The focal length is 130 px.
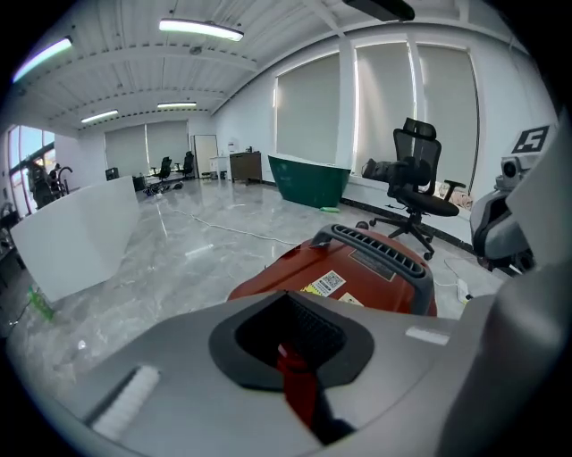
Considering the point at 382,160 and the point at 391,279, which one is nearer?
the point at 391,279

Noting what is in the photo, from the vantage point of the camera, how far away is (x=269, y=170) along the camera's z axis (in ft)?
10.281

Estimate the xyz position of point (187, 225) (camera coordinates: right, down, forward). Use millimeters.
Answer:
(-961, -9, 1159)

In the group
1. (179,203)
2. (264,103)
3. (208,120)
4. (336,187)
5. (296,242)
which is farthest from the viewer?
(208,120)

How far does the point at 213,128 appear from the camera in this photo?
487.9 centimetres

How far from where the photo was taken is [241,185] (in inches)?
124.96

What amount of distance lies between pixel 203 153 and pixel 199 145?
1.267ft

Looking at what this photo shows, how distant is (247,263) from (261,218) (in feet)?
2.211

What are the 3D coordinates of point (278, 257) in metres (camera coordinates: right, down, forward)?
(-0.040, 0.191, 0.808)

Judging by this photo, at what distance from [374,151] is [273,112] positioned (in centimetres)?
232.5

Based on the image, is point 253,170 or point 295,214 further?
point 253,170

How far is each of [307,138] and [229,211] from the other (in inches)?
77.36

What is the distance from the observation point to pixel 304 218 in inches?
54.61

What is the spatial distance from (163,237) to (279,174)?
5.112 feet

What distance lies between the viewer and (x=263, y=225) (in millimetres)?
1200

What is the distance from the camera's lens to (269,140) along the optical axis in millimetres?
2812

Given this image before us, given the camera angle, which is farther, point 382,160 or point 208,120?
point 208,120

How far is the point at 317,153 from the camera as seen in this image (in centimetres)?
223.1

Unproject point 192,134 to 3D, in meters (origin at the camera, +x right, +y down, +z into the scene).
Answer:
(-3.953, -3.958, 4.430)

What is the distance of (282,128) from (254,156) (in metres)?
0.955

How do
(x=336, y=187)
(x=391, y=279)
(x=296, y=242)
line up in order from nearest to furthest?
1. (x=391, y=279)
2. (x=296, y=242)
3. (x=336, y=187)

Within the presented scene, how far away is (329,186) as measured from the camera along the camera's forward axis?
4.990ft

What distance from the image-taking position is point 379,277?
12.6 cm
